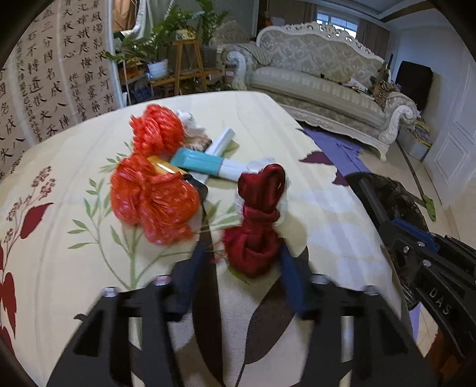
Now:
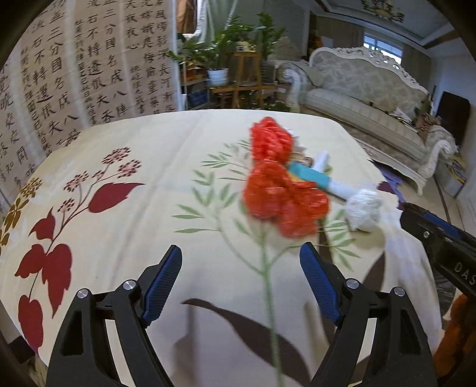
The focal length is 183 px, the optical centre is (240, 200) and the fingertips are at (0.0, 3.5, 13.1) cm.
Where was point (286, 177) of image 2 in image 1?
[142, 174]
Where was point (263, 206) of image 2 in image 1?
[121, 212]
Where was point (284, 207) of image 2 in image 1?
[140, 210]
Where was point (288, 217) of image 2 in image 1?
[145, 221]
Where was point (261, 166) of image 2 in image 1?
[118, 166]
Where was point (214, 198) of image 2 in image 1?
[99, 207]
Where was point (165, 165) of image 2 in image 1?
[71, 179]
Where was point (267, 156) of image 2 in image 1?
[143, 150]
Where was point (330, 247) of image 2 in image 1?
[216, 252]
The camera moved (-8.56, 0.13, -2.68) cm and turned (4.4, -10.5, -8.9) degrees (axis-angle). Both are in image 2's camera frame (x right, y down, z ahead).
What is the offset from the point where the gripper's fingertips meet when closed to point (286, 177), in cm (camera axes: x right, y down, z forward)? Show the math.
Same point in image 1: (142, 174)
Lens distortion: too large to triangulate
Depth ≈ 15.5 cm
Right of the camera = (x − centre x) × depth ÷ focal length = (286 − 240) × 15.5 ÷ 183 = 3.9 cm
Down from the camera = (y − centre y) × depth ÷ focal length = (177 − 200) × 15.5 ÷ 183 = -1.9 cm
From the fingertips = (right, down, depth) − fingertips = (3.9, -1.9, 15.5) − (0.0, 3.5, 13.1) = (3.9, -5.4, 2.4) cm
Between the fingers? no
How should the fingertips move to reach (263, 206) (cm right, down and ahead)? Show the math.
Same point in image 1: (121, 212)
Lens distortion: too large to triangulate
Depth ≈ 15.5 cm
Right of the camera = (x − centre x) × depth ÷ focal length = (263 − 240) × 15.5 ÷ 183 = 1.9 cm
Down from the camera = (y − centre y) × depth ÷ focal length = (206 − 200) × 15.5 ÷ 183 = 0.5 cm
From the fingertips = (right, down, depth) − fingertips = (1.9, 0.5, 15.5) − (0.0, 3.5, 13.1) = (1.9, -3.0, 2.4) cm
Between the fingers? no
